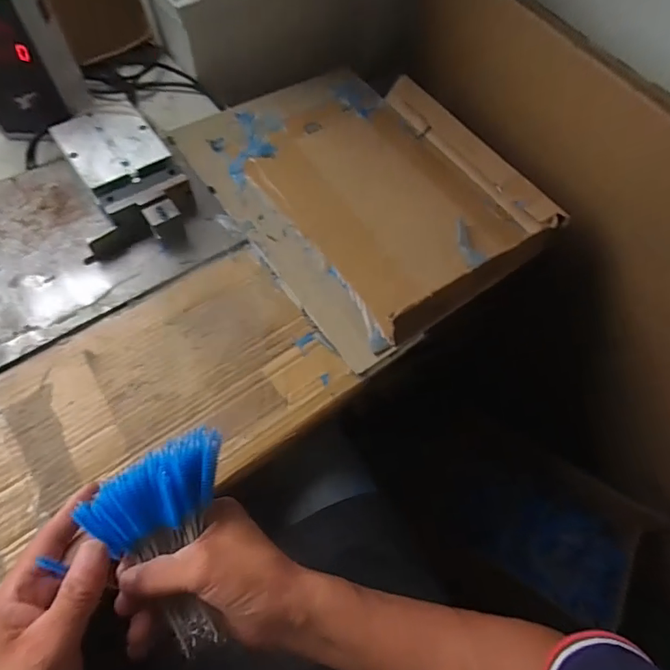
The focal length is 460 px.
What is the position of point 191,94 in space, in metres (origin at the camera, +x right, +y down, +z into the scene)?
(-0.205, -0.344, 0.661)

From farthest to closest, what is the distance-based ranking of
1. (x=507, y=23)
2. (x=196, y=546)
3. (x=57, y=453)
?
(x=507, y=23)
(x=57, y=453)
(x=196, y=546)

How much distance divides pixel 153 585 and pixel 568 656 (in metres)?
0.281

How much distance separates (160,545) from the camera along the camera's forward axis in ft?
1.082

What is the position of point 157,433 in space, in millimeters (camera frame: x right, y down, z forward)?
(-167, 92, 433)

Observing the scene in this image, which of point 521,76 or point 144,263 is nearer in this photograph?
point 144,263

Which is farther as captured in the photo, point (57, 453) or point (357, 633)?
point (57, 453)

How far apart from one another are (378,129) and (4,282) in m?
0.485

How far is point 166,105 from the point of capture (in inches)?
25.29

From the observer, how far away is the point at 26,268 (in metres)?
0.493

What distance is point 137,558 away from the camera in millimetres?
329

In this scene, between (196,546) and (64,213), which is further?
(64,213)

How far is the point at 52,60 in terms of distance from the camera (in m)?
0.513

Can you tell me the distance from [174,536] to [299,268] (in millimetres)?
298

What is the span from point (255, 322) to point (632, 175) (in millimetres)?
451

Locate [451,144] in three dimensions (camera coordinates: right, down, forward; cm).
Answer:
(15.7, -25.8, 62.6)

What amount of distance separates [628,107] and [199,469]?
21.93 inches

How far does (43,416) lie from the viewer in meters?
0.431

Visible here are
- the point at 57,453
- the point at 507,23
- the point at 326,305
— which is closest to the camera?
the point at 57,453

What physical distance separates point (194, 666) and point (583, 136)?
2.344ft

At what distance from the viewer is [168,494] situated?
31.4cm

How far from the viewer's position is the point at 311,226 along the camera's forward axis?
555 mm

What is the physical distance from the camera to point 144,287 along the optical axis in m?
0.493
